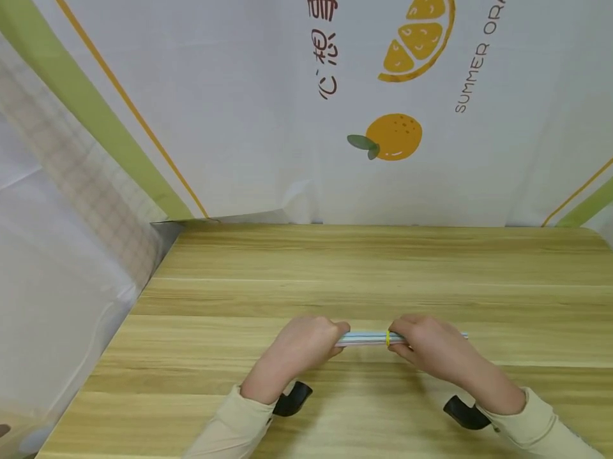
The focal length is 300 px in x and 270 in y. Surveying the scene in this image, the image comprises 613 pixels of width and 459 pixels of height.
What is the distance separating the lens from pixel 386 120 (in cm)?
46.8

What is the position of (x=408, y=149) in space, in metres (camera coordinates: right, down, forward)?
(0.180, -0.158, 0.514)

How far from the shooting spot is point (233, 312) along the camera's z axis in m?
0.59

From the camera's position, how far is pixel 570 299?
0.50 meters

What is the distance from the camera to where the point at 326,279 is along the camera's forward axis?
616 mm

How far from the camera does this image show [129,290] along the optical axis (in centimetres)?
61.5

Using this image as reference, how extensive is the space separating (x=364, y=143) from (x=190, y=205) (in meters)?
0.38

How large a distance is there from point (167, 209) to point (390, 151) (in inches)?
18.72

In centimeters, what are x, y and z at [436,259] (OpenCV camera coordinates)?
(28.2, 7.3, 62.2)

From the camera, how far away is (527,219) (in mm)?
649

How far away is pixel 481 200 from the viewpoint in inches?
24.70

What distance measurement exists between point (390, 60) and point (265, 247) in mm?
470

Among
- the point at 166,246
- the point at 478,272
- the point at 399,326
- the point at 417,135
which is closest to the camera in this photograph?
the point at 399,326

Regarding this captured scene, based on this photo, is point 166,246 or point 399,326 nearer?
point 399,326

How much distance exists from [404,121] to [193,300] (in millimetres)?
532

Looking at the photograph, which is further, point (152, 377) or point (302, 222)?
point (302, 222)

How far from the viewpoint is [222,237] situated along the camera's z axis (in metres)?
0.73

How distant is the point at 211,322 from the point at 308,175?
372 millimetres

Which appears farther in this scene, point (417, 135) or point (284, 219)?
point (284, 219)

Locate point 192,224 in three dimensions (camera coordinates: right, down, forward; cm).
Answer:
(-26.8, -1.5, 76.8)

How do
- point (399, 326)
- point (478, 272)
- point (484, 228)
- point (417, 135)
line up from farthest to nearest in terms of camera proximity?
point (484, 228) > point (478, 272) > point (417, 135) > point (399, 326)

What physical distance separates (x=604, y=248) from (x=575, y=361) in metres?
0.34

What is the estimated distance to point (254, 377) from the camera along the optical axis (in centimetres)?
35.7
